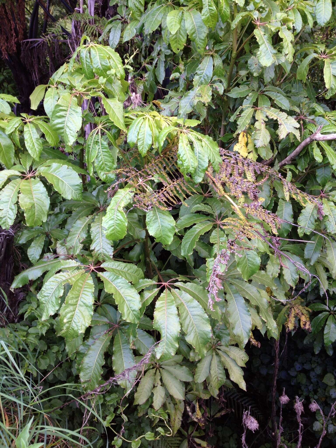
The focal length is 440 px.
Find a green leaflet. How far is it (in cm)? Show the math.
Location: (166, 324)
Opposite edges: (166, 289), (168, 357)
Size in pixels = sqrt((168 - 166)**2 + (357 - 289)**2) = 68 px
Physical size ~ 17.0 cm
Depth = focal length * physical size / size in pixels = 440 * 17.0 / 68 = 110.0 cm
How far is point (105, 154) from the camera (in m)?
1.148
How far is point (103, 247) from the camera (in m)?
1.190
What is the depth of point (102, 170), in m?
1.148
